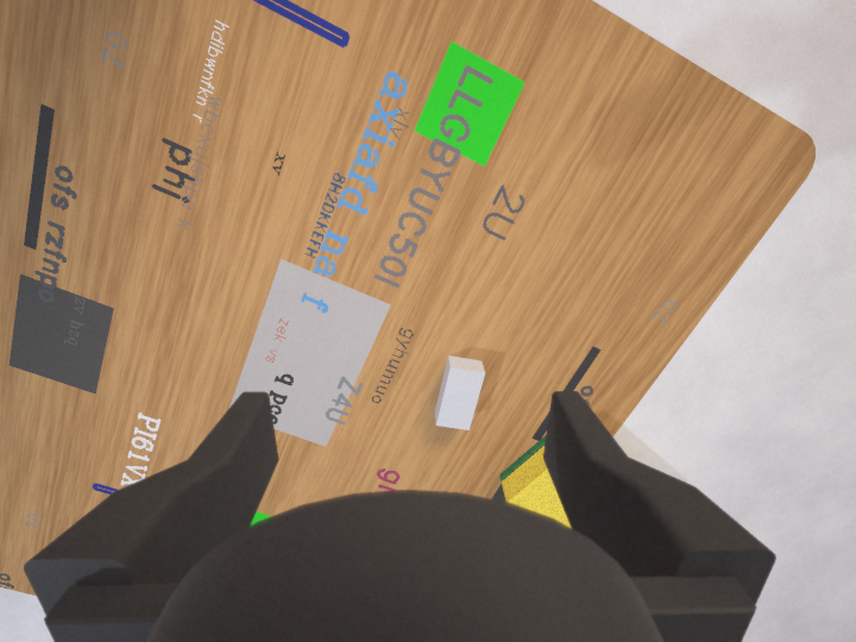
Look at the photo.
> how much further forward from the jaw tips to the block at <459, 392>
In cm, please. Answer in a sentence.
Only counting the approach direction, the block at <459, 392> is forward of the fingertip plane by 12.3 centimeters.
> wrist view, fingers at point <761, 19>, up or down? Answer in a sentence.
Going by the hand-eye camera, the hand must shift toward point <761, 19> up.
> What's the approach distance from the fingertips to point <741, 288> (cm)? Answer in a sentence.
Depth-wise, along the approach, point <741, 288> lies in front of the fingers by 14.1 centimeters.
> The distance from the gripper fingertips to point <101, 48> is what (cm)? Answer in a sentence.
The straight-line distance between the gripper tips and point <101, 48> is 22.9 centimeters.
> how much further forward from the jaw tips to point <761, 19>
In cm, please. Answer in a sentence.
For the fingertips to be even with point <761, 19>, the arm must advance 14.1 centimeters.
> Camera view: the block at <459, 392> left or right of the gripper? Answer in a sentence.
For alignment with the block at <459, 392>, the direction of travel is right.
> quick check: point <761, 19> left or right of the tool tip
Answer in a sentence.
The lateral correction needed for point <761, 19> is to the right.
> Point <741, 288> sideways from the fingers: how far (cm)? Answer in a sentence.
The left/right displacement of point <741, 288> relative to the tool tip is 19.4 centimeters to the right.
